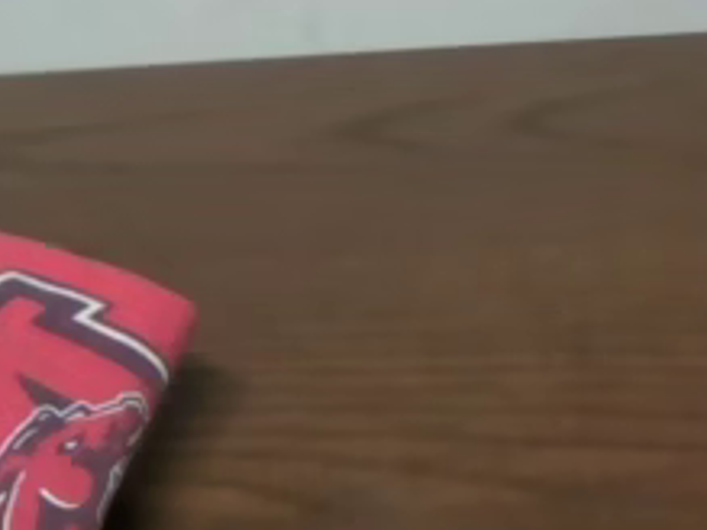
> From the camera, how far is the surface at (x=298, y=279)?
42.8 cm
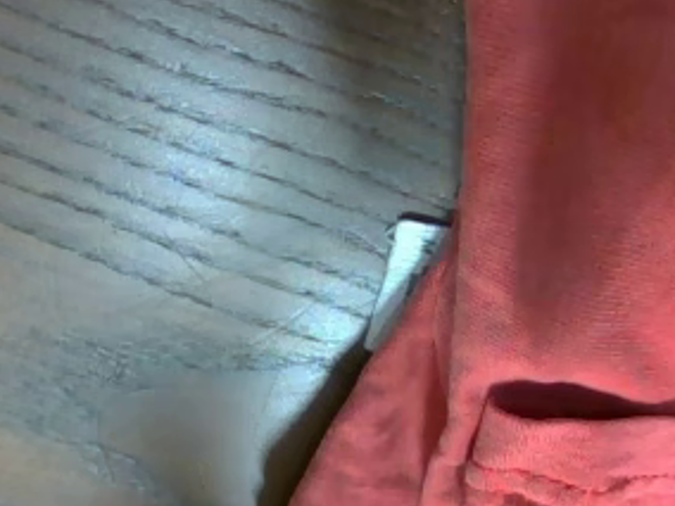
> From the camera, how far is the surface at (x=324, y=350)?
16.7 cm
